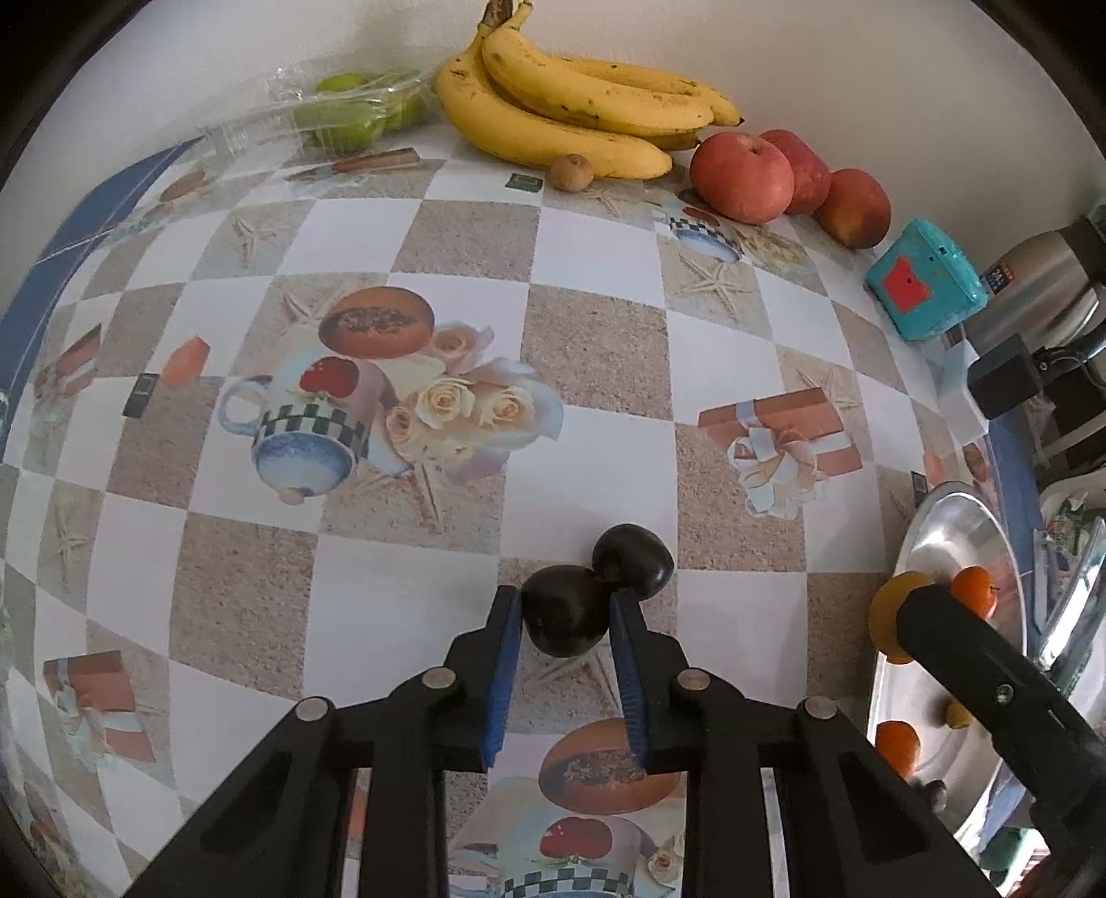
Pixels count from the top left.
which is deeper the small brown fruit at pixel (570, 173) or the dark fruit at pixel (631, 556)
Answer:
The small brown fruit, by depth.
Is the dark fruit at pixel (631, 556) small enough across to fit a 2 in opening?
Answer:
yes
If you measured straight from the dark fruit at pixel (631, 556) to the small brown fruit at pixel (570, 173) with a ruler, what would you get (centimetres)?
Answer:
It comes to 21.0 cm.
